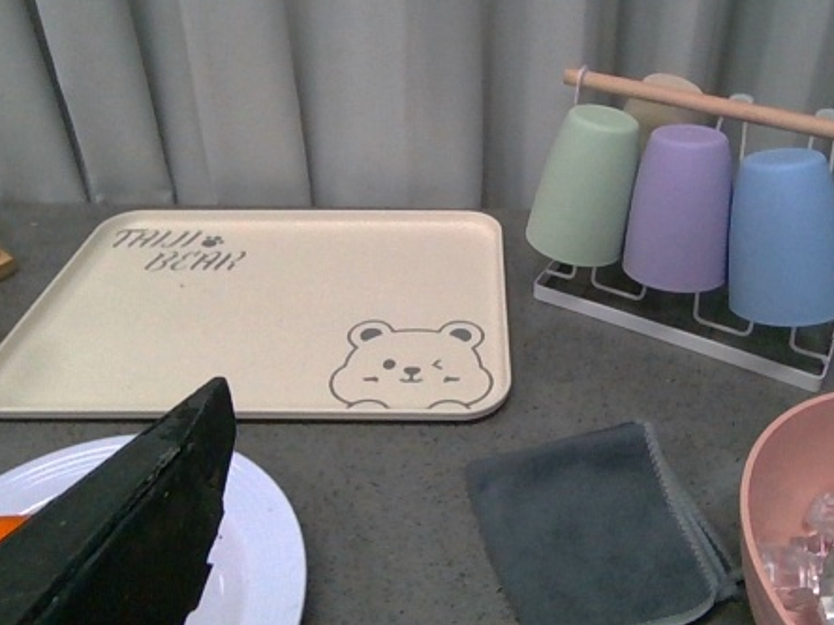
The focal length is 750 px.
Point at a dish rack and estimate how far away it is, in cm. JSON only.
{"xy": [697, 323], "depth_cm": 58.9}
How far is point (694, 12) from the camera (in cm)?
68.0
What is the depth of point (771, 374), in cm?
55.2
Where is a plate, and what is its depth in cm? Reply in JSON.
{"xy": [243, 624], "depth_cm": 35.9}
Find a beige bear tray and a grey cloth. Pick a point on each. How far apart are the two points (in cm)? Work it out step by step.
Beige bear tray: at (335, 314), depth: about 61.6 cm
Grey cloth: at (605, 556), depth: about 40.9 cm
Difference across the image: about 21.5 cm
Depth difference = 61.6 - 40.9 = 20.7 cm
Distance = sqrt(difference across the image^2 + depth difference^2) = sqrt(21.5^2 + 20.7^2) = 29.8 cm
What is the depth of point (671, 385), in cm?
54.3
